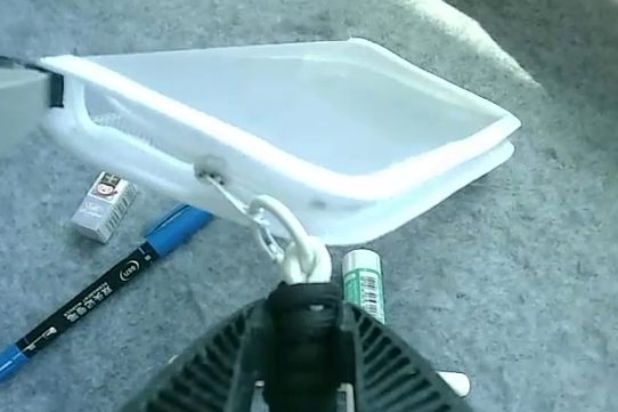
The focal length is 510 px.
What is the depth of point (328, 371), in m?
0.119
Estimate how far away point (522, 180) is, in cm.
30.0
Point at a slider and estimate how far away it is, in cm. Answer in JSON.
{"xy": [208, 176], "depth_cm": 16.2}
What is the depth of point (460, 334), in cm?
25.4
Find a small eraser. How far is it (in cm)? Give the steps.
Location: (104, 202)
Endpoints: (86, 196), (122, 218)
Size in pixels = sqrt((122 - 86)^2 + (218 - 196)^2) = 42 px
True size ≈ 2.1 cm
Depth = focal length * true size / size in pixels = 510 * 2.1 / 42 = 25.5 cm
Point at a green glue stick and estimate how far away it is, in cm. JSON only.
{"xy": [364, 277], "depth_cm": 25.4}
